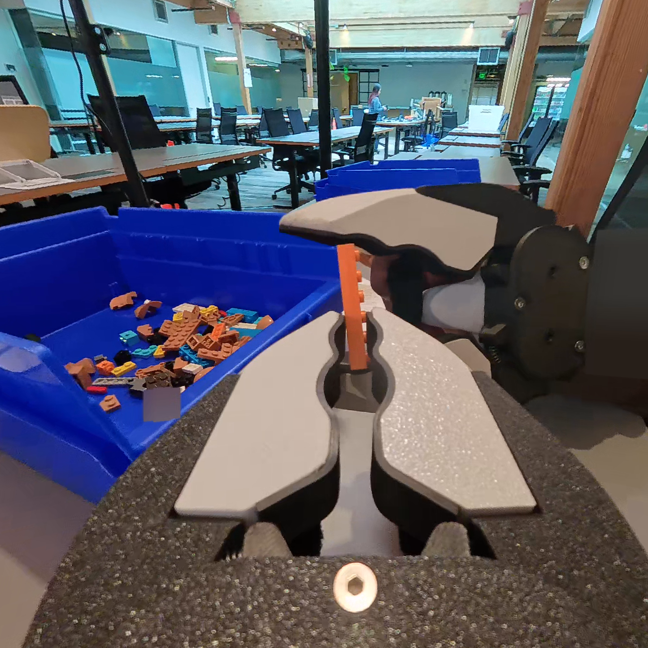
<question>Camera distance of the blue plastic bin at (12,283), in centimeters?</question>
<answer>36</answer>
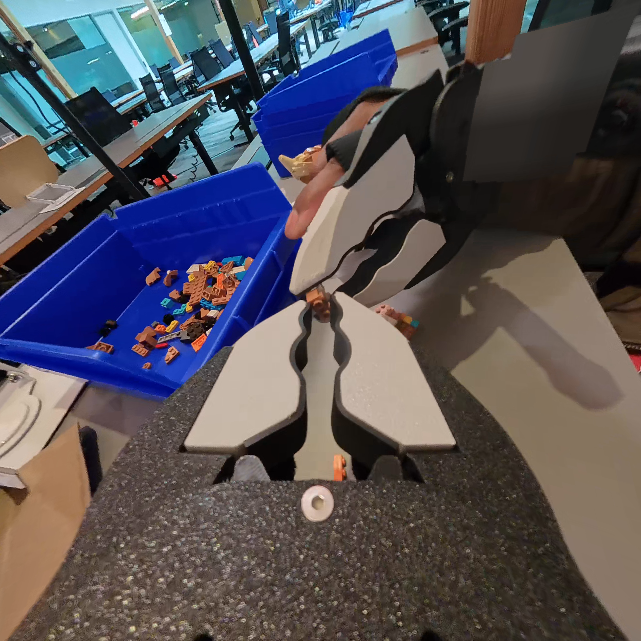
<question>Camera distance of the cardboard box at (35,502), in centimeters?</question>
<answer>26</answer>
